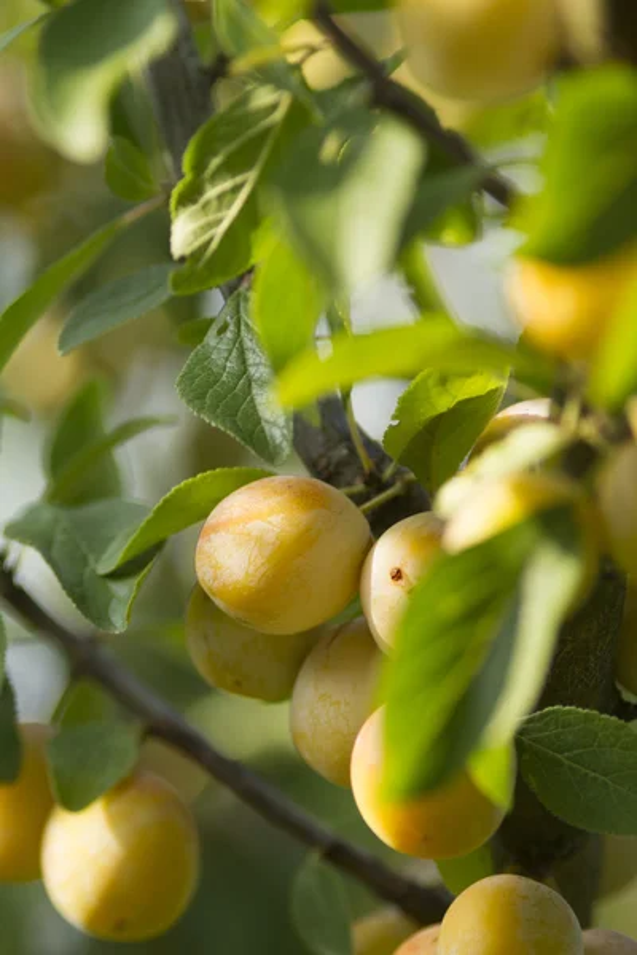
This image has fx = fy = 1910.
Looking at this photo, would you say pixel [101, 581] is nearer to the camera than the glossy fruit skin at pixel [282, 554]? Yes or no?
no
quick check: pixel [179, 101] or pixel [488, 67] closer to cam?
pixel [488, 67]
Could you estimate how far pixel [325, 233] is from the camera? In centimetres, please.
24.4cm
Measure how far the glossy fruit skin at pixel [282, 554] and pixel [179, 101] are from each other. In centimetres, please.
13.2cm
